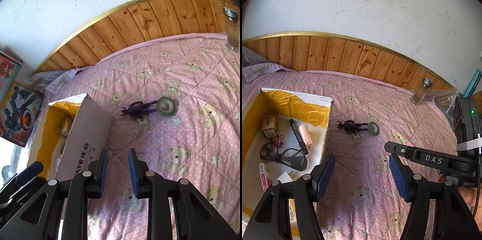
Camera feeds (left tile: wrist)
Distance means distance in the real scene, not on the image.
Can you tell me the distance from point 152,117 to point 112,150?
0.129 m

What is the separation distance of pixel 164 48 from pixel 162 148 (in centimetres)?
39.9

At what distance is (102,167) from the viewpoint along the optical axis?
0.089 metres

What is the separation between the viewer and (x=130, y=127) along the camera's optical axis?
0.291 m

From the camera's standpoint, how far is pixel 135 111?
0.293 m

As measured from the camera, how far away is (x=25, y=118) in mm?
621

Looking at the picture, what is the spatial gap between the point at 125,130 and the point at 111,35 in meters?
0.447

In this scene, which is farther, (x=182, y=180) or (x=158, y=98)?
(x=158, y=98)

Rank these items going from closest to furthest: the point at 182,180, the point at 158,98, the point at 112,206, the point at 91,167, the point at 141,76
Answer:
the point at 182,180
the point at 91,167
the point at 112,206
the point at 158,98
the point at 141,76

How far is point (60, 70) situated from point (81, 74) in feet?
0.610

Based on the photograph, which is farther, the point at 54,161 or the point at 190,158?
the point at 54,161

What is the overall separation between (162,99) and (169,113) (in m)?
0.039

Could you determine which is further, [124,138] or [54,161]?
[54,161]

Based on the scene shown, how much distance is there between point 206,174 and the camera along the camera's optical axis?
0.500ft

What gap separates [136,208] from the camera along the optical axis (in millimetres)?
186

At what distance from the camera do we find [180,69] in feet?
0.964

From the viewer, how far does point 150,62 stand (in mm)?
371

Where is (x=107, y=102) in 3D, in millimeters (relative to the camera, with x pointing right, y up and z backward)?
(-44, 59, -379)

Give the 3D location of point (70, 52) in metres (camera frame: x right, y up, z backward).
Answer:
(-0.284, 0.393, -0.528)

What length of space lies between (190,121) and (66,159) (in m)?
0.271

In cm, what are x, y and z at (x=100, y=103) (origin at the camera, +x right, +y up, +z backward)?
(-7.0, 6.0, -39.7)

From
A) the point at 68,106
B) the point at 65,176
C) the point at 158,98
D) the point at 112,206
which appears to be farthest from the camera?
the point at 68,106

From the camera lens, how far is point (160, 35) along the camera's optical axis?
1.253 ft
